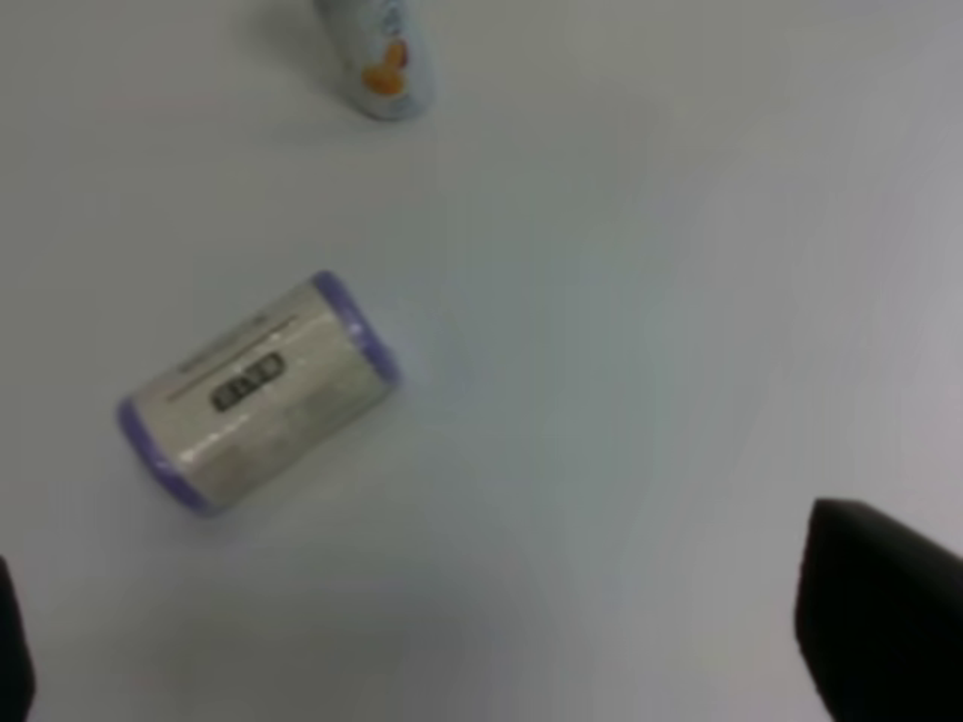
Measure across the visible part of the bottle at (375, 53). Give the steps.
True size ≈ 4.2 cm
Endpoints: (343, 65), (417, 39)
Size in the image = √((417 - 343)² + (65 - 39)²) = 78 px
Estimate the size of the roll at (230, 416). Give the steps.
True size ≈ 11.4 cm
Endpoints: (148, 471), (369, 323)
Size in the image = √((369 - 148)² + (471 - 323)²) = 266 px
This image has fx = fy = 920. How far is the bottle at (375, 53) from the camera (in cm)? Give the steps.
Depth = focal length × true size / size in the image = 920 × 4.2 / 78 = 49.5 cm
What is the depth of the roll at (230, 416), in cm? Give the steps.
Depth = focal length × true size / size in the image = 920 × 11.4 / 266 = 39.4 cm
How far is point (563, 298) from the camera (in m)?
0.46
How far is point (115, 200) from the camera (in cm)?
55.2
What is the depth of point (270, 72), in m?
0.57
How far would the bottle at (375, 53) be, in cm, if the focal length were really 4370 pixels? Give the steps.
Depth = focal length × true size / size in the image = 4370 × 4.2 / 78 = 235.3 cm
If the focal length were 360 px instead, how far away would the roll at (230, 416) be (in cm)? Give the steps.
Depth = focal length × true size / size in the image = 360 × 11.4 / 266 = 15.4 cm
